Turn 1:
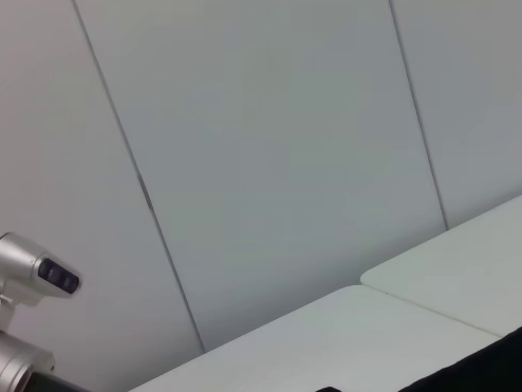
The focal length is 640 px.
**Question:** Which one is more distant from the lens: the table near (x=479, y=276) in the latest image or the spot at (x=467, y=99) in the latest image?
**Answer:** spot at (x=467, y=99) in the latest image

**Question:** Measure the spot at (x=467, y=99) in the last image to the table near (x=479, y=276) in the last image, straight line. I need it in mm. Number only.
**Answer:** 299

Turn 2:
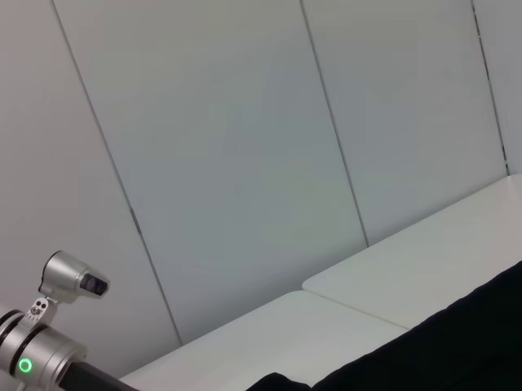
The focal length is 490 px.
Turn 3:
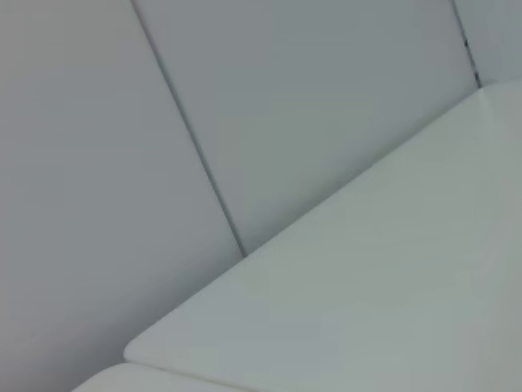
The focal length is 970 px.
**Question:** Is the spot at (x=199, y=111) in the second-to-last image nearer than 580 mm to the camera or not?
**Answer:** nope

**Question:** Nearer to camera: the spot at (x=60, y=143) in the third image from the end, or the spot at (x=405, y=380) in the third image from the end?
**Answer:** spot at (x=405, y=380) in the third image from the end

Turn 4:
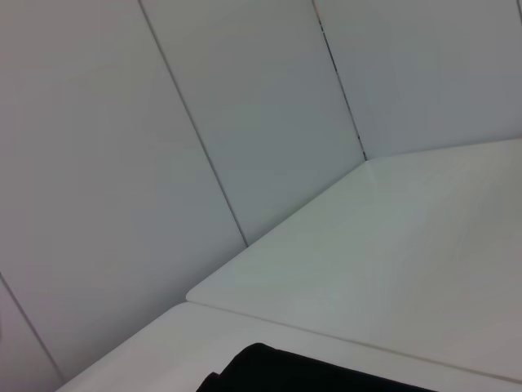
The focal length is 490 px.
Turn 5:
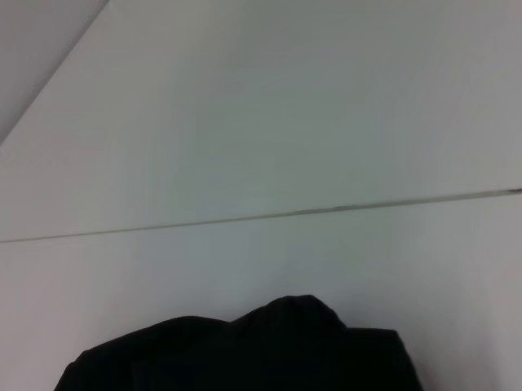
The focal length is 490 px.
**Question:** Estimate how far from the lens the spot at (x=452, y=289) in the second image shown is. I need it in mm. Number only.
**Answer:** 684

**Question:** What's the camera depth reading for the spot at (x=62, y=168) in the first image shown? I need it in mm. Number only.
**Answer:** 768

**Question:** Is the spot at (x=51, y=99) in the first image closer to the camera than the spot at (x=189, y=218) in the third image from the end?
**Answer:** yep

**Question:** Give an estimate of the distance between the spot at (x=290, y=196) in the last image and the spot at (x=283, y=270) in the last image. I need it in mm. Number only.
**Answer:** 69

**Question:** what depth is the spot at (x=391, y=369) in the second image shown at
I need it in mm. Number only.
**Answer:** 548

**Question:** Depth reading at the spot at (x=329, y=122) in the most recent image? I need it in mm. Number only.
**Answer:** 423

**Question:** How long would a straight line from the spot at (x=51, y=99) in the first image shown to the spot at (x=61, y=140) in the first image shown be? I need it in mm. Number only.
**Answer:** 47

